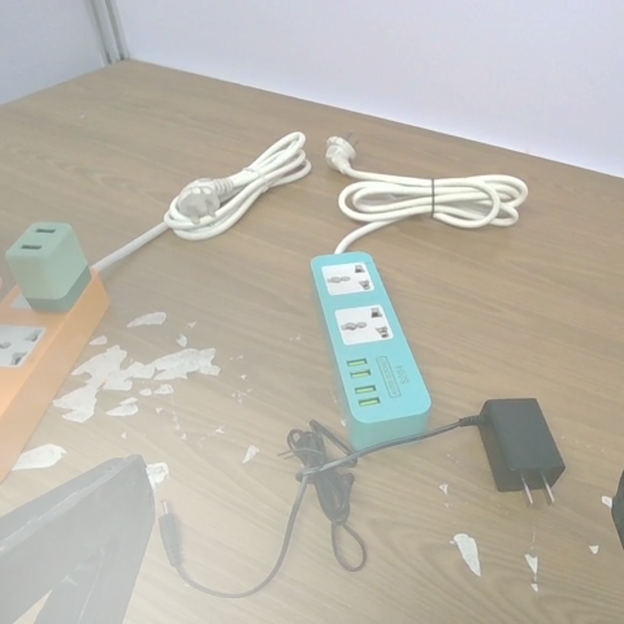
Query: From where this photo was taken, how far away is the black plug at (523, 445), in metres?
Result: 0.29 meters.
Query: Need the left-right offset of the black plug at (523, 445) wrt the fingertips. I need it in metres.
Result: Right: 0.08 meters.
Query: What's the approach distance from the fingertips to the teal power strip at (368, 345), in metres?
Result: 0.22 meters.
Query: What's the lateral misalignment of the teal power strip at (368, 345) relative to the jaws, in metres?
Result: Left: 0.01 meters.
